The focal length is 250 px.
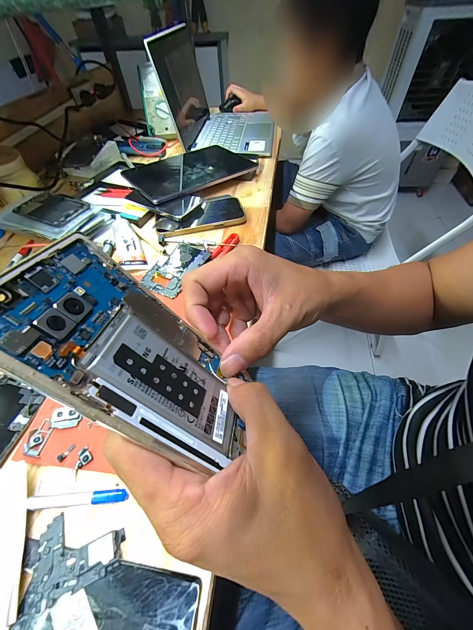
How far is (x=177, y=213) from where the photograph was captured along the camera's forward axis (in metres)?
0.445

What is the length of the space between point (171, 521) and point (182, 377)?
0.199 feet

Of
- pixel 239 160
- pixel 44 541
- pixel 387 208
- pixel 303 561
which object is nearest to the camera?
pixel 303 561

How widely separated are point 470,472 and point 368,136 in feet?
2.200

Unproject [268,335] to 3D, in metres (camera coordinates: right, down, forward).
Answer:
(0.020, 0.013, 0.161)

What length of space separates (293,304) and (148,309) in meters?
0.095

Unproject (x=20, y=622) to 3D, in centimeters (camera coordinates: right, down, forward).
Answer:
(-15.0, 21.3, 17.4)

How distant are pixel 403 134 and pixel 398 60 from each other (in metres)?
0.317

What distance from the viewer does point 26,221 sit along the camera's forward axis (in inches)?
16.46

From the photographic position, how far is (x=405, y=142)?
53.14 inches

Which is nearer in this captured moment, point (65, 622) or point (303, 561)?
point (303, 561)

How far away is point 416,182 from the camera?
68.17 inches

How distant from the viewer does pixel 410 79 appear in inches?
51.12

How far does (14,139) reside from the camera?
21.64 inches

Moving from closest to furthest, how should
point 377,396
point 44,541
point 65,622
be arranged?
point 65,622 → point 44,541 → point 377,396

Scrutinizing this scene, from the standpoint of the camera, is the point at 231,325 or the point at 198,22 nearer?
the point at 231,325

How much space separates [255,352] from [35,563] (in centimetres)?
23.6

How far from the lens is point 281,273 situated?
0.599 ft

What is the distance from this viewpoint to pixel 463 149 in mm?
641

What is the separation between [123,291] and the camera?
0.436ft

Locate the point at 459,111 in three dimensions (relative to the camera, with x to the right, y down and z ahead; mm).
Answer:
(583, -533, 655)

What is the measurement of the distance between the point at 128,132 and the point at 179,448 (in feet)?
3.068

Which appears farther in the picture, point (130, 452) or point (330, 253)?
point (330, 253)
